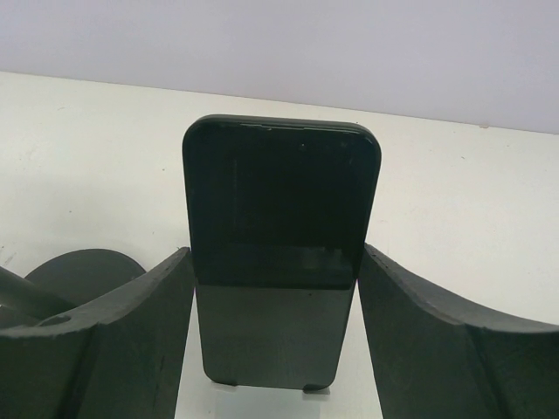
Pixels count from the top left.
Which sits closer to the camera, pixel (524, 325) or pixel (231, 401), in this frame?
Pixel (524, 325)

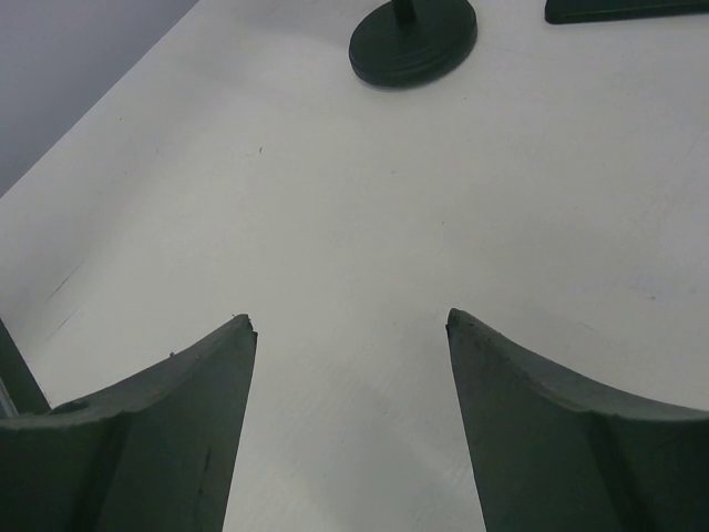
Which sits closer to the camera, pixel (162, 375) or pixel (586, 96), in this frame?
Pixel (162, 375)

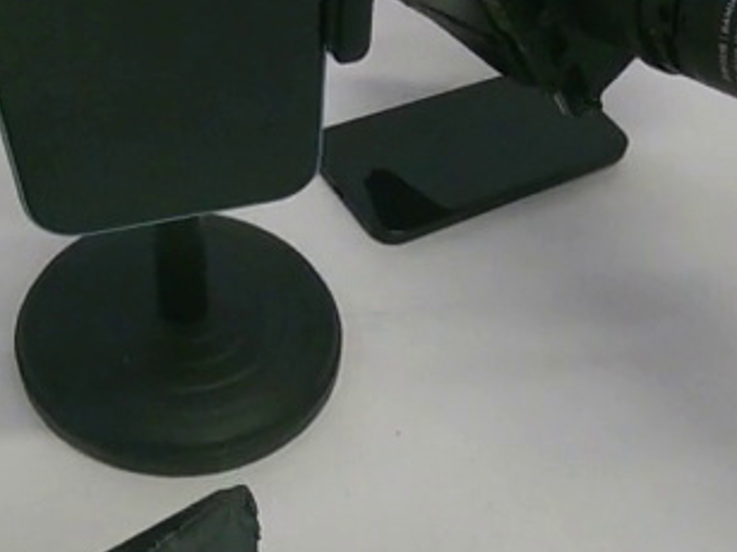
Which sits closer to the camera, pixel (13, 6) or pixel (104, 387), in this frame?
Pixel (13, 6)

